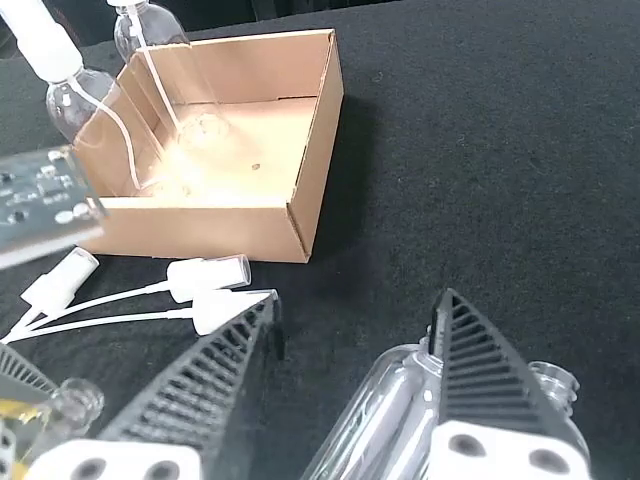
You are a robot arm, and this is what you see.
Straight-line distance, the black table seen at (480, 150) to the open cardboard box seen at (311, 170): 12.4 cm.
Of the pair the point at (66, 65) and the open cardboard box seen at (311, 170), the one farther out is the open cardboard box seen at (311, 170).
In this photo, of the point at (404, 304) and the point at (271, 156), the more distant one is the point at (271, 156).
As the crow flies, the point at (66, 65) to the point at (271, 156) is 17.0 cm.
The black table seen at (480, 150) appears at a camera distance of 31.7 cm.
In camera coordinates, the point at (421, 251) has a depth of 28.0 cm.
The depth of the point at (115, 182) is 31.0 cm.
